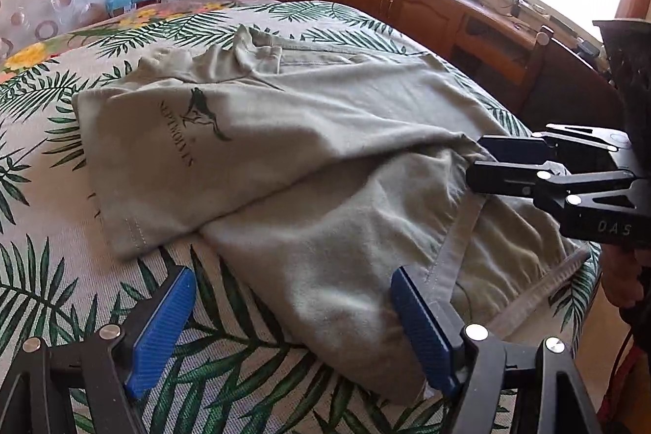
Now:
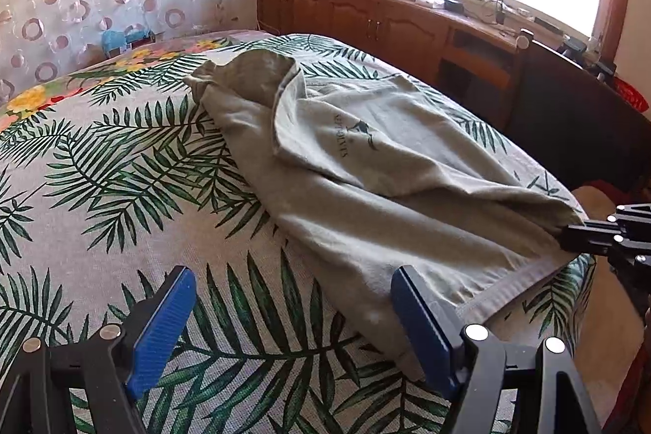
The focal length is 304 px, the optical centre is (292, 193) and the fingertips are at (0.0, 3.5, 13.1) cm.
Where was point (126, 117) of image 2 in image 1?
[140, 69]
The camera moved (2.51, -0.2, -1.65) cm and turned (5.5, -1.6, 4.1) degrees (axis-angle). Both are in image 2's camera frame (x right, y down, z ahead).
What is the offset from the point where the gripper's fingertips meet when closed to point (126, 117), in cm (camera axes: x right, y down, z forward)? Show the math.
Match in image 1: (140, 69)
Lens distortion: large, but it mostly cancels out here
With the camera's turn undone = (140, 69) rotated by (-5.5, 1.6, -4.1) degrees = (148, 113)
Parallax in x = 148 - 126 = 22 px
Pixels from centre = 148 - 292 = -144 px
Depth = (focal length * move right - pixels from centre * move ahead) / parallax = (304 * 2.51 - (-144) * (-1.65)) / 22 = (763.04 - 237.6) / 22 = 525.44 / 22 = 23.9 cm
Right of the camera ~ -14.9 cm
Down from the camera ~ -6.9 cm
From the fingertips = (right, down, depth) - fingertips = (-14.9, -6.9, 23.9) - (0.0, 3.5, 13.1) = (-14.9, -10.4, 10.8) cm
Would the fingertips close on that exact spot? no
